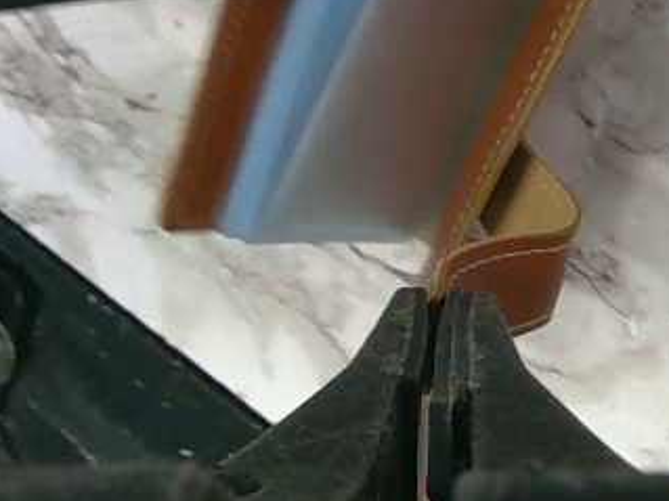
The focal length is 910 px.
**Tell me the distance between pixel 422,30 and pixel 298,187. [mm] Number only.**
40

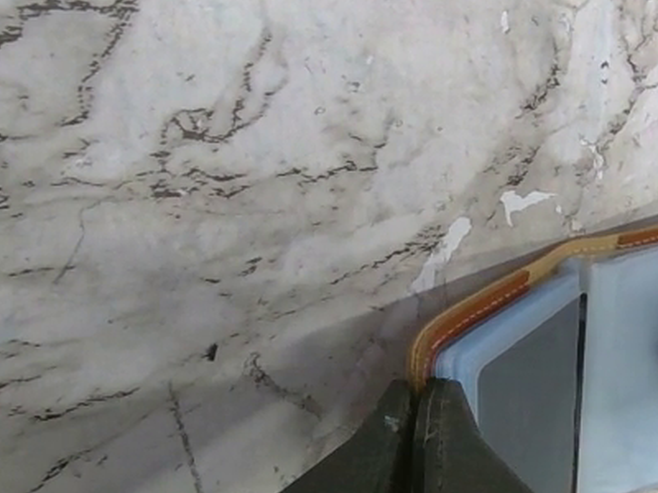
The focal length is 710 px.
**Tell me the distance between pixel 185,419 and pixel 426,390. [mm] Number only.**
48

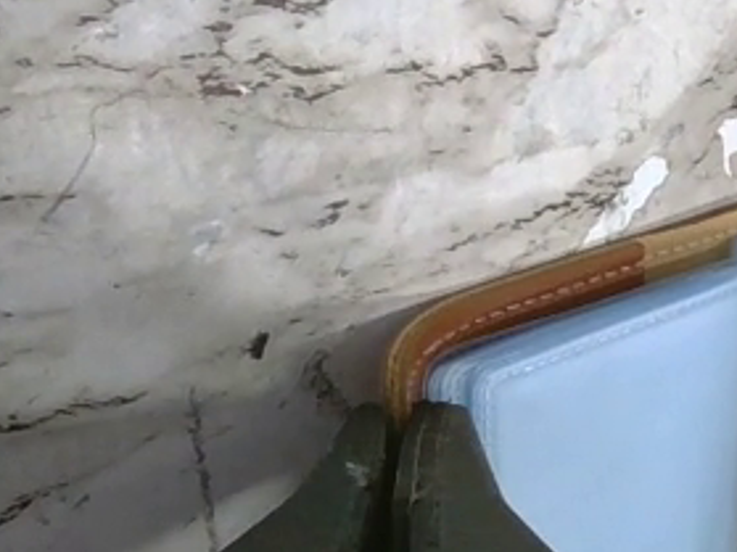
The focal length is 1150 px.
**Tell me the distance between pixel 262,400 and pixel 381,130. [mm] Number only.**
37

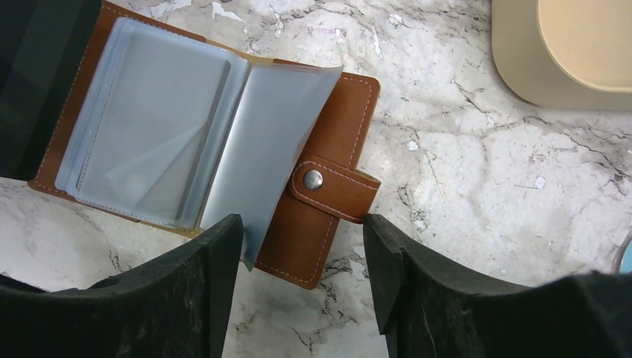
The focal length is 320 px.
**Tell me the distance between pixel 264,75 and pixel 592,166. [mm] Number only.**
205

